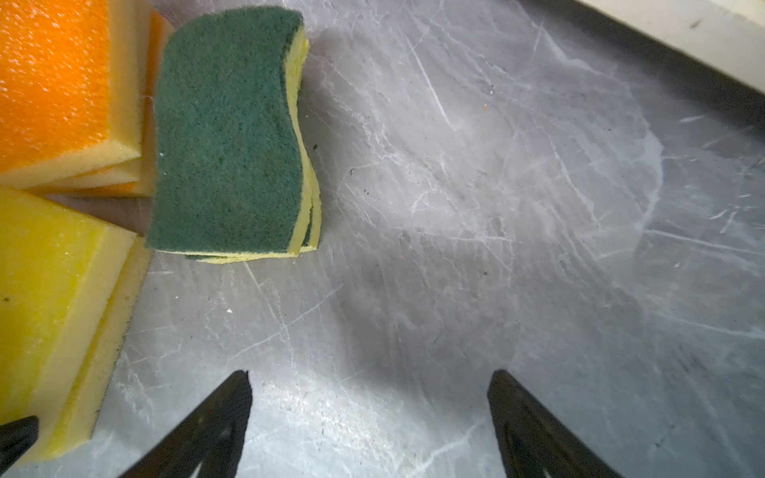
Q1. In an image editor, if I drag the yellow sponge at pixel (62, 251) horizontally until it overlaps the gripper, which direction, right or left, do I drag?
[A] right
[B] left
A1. A

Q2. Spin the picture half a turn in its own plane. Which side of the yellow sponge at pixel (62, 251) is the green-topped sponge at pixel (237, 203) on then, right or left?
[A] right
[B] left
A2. B

